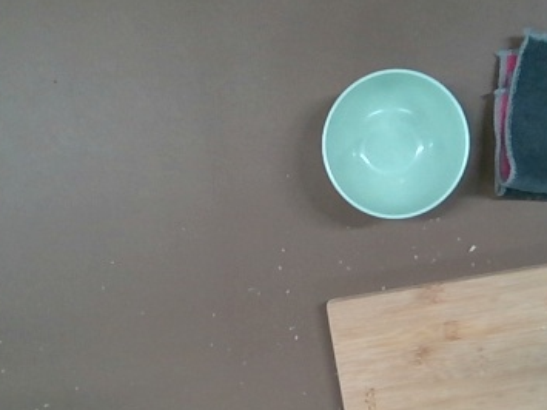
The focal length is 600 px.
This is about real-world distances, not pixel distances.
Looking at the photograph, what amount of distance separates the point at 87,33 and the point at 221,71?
4.86 inches

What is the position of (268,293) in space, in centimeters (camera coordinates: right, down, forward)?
(-0.4, 8.3, 55.7)

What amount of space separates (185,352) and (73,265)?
0.436ft

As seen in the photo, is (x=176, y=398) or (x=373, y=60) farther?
(x=176, y=398)

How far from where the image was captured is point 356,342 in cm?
53.8

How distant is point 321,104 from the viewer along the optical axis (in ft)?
1.781

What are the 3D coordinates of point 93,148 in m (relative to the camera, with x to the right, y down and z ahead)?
(-0.163, -0.050, 0.567)

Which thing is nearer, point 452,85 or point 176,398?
point 452,85

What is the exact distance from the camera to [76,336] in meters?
0.579

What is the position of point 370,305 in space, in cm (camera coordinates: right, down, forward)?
(8.9, 9.2, 53.5)

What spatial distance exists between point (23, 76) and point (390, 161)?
33.7 cm

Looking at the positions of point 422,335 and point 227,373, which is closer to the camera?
point 422,335

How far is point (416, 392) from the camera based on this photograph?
53.3 centimetres

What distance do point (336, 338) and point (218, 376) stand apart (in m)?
0.122

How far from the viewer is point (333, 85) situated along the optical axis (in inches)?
21.30

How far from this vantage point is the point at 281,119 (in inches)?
21.56

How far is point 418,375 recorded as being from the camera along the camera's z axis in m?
0.533

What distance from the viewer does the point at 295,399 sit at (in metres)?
0.560

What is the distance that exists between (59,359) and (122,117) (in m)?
0.239

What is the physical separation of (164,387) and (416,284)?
0.262m

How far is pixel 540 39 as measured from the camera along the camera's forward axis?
507 mm
